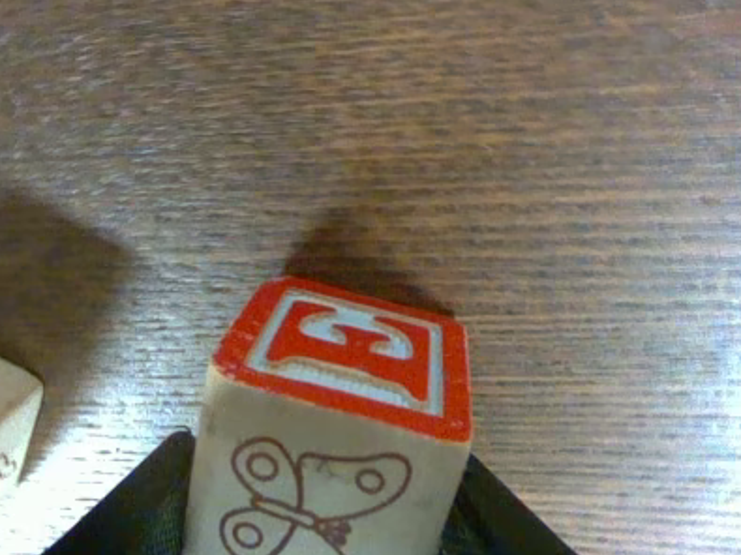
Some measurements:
Q1. In the robot's wrist image, does the tool tip move up or down to aim at the red-lettered wooden cube at (334, 428)?
A1. up

Q2. Give the lateral move that would center the gripper on the red-lettered wooden cube at (334, 428). [centimeters]
A2. right by 0.3

